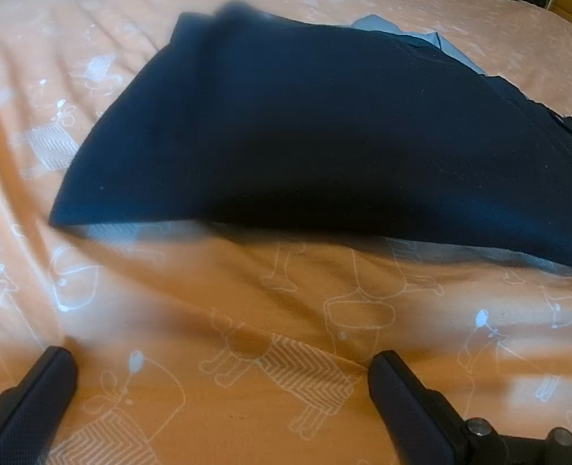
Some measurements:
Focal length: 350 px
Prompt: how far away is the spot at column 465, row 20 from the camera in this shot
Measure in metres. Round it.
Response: 0.67 metres

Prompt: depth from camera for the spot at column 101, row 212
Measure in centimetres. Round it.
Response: 13 centimetres

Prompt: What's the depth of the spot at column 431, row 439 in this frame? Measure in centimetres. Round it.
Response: 7 centimetres

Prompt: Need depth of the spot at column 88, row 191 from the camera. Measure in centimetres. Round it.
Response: 13 centimetres

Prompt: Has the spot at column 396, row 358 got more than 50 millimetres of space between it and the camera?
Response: yes

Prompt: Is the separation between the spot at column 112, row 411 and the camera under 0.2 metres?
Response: yes

